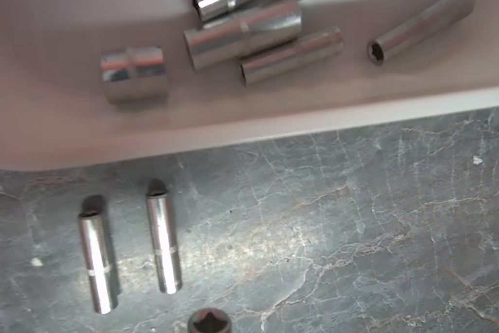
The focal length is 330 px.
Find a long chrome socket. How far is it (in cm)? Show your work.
Position in the image: (258, 28)
Edge pixels: (188, 52), (300, 14)
Size in pixels = √((300 - 188)² + (52 - 14)²) = 118 px
True size ≈ 4.7 cm
Distance = focal length × true size / size in pixels = 330 × 4.7 / 118 = 13.1 cm
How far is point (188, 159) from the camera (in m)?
0.159
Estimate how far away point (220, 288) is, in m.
0.176
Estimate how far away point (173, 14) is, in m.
0.140
